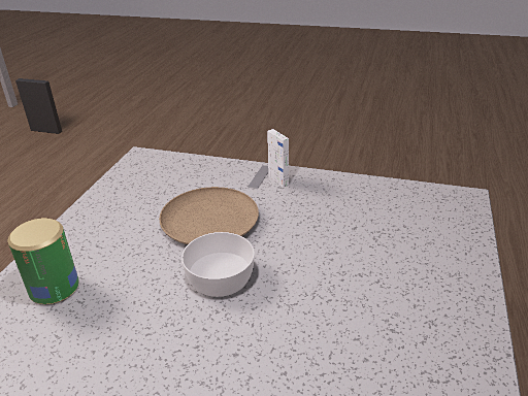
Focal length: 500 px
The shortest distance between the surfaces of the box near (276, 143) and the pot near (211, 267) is 0.22 m.
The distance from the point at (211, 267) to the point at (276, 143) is 0.29 m.
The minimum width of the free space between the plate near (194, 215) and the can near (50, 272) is 0.15 m.
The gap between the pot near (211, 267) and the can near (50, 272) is 0.16 m.
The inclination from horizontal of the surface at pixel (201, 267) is 0 deg.
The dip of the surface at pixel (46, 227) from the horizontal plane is 0 deg.
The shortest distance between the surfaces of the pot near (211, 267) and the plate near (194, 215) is 0.01 m.
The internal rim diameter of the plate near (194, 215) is 0.17 m.
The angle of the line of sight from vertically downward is 56 deg.
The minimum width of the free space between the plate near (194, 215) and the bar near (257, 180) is 0.04 m.
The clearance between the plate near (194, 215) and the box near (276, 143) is 0.08 m.
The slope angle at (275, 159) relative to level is 90 deg.
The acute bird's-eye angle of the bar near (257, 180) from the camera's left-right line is 71 deg.
